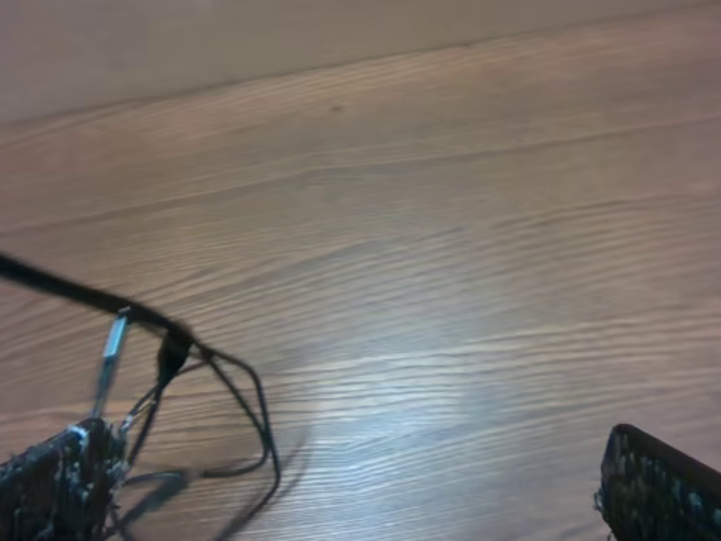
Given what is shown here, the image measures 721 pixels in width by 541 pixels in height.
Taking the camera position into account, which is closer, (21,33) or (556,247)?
(556,247)

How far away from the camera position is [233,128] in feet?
1.93

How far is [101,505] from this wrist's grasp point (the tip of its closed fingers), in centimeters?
4.8

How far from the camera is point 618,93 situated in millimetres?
555

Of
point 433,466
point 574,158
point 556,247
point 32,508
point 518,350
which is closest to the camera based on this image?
point 32,508

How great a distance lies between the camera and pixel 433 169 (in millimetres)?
537

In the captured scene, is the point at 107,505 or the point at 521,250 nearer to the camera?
the point at 107,505

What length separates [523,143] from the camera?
540 millimetres

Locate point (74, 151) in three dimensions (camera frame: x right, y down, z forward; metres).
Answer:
(-0.350, -0.147, 0.599)

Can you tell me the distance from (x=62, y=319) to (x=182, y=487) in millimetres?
221

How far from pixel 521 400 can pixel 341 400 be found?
16.1 cm

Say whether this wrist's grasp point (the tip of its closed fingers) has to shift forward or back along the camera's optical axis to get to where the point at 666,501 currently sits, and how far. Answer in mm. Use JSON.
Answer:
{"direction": "back", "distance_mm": 20}

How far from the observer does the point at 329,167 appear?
552 mm

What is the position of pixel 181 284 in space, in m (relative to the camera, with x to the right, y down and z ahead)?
(-0.186, 0.015, 0.510)

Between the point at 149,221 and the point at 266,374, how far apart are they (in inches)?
8.96

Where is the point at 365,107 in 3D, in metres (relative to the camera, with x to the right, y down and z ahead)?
(0.007, -0.195, 0.583)

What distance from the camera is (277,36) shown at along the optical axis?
0.57 m

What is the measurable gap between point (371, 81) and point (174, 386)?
41.4 centimetres

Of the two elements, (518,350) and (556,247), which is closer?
(518,350)

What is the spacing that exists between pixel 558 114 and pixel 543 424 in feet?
1.13

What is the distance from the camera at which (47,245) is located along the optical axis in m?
0.55

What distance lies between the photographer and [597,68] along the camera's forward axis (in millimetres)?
574

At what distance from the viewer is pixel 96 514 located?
85 mm

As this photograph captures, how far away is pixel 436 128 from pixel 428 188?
8.3 cm

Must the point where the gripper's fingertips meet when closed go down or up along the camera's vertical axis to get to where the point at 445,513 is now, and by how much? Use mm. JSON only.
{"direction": "down", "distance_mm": 165}

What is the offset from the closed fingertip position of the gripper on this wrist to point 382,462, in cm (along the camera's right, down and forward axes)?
(1.8, 13.1, 32.6)

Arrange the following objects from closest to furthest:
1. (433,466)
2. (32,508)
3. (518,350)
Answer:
1. (32,508)
2. (433,466)
3. (518,350)
